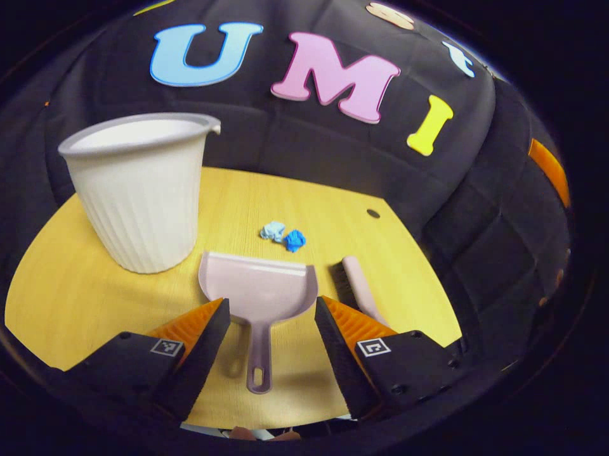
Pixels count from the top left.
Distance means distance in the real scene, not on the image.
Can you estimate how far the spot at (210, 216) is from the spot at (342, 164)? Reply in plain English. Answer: Roughly 0.447 metres in a straight line.
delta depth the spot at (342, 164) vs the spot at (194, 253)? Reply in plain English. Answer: The spot at (342, 164) sits 0.282 metres further back.
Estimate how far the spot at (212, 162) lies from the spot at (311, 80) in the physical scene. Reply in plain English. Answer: roughly 0.399 metres
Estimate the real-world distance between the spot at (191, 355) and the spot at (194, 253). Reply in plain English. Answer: 0.323 metres
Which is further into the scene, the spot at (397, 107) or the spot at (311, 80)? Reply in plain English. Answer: The spot at (397, 107), it's more distant.
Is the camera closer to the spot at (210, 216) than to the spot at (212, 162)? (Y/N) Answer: Y
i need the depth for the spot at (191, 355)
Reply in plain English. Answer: Approximately 0.066 metres.
